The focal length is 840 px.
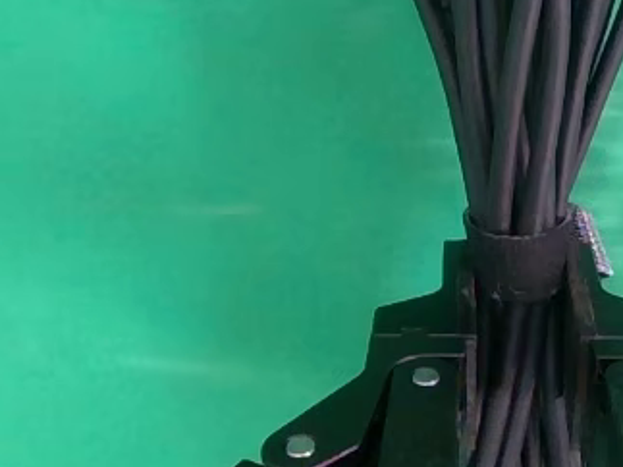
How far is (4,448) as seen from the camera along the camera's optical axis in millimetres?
241

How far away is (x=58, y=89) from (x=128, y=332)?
61 mm

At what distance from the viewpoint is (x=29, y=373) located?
0.233m

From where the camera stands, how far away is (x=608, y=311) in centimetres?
13.2

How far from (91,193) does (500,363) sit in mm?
114

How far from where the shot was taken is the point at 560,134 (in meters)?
0.136

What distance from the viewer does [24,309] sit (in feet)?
0.751

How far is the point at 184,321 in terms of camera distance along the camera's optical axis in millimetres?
218

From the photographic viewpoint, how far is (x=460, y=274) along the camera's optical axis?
5.93 inches

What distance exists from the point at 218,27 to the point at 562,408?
11.3cm

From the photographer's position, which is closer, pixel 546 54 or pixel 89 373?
pixel 546 54

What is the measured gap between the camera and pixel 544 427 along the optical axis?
0.491 ft

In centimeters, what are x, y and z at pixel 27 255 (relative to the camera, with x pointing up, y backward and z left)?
(-0.6, -22.5, 6.8)

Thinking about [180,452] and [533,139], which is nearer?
[533,139]

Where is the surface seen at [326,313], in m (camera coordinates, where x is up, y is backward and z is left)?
(-0.019, -0.206, -0.005)

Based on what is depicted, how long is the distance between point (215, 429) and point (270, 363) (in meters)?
0.025

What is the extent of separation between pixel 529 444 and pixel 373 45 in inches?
3.65

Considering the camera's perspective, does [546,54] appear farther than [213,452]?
No

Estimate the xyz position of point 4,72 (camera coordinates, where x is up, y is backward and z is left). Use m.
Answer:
(0.038, -0.214, 0.070)

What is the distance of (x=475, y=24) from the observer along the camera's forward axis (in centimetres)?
13.3

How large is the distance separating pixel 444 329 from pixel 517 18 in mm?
50
